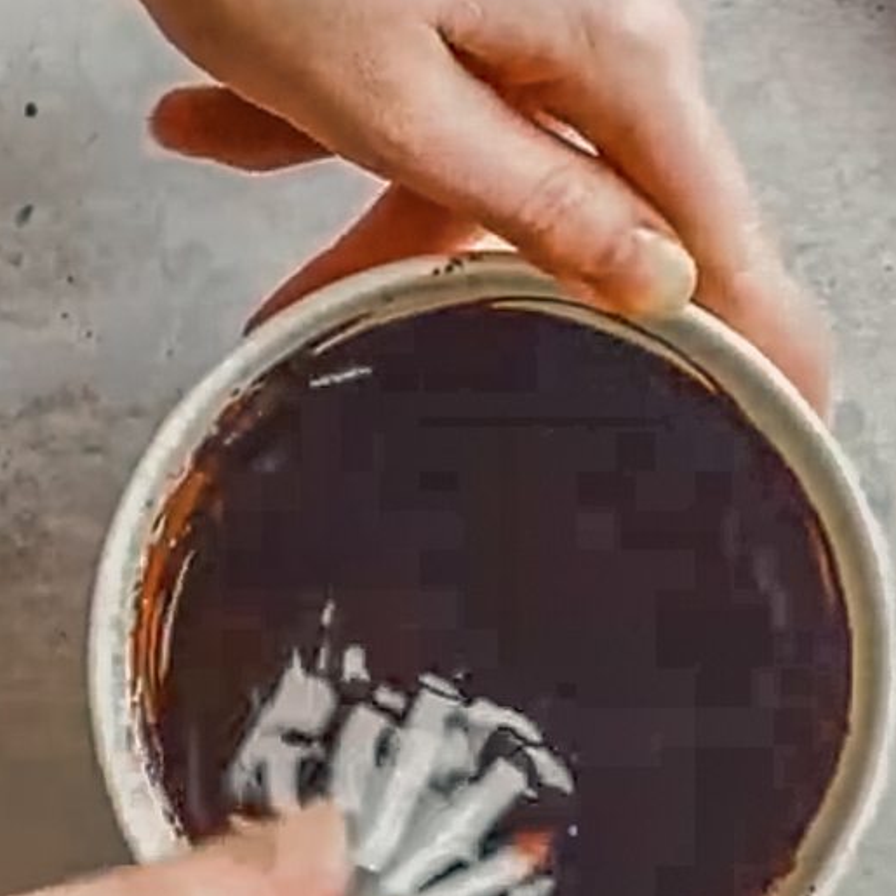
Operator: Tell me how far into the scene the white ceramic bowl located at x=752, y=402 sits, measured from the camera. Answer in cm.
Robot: About 76.5 cm.
